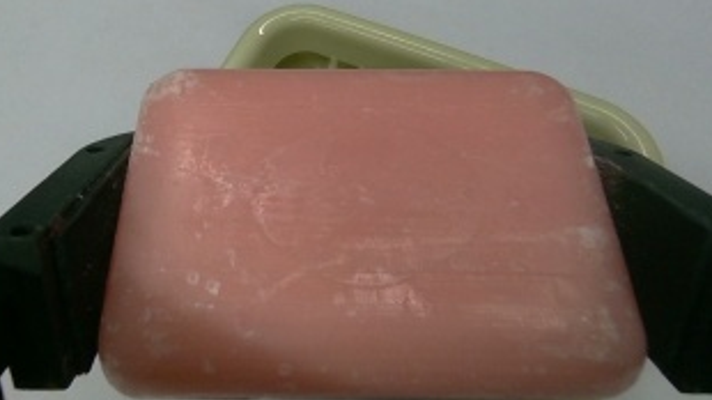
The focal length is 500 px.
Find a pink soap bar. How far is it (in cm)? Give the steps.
Location: (368, 251)
Opposite edges: (119, 232), (615, 236)
Size in the image = sqrt((615 - 119)^2 + (236 - 232)^2) = 496 px
Actual size ≈ 7.2 cm
Distance from the camera = focal length * actual size / size in the image = 500 * 7.2 / 496 = 7.3 cm
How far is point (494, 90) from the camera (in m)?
0.082
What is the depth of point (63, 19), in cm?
21.1
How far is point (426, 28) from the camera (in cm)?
18.8
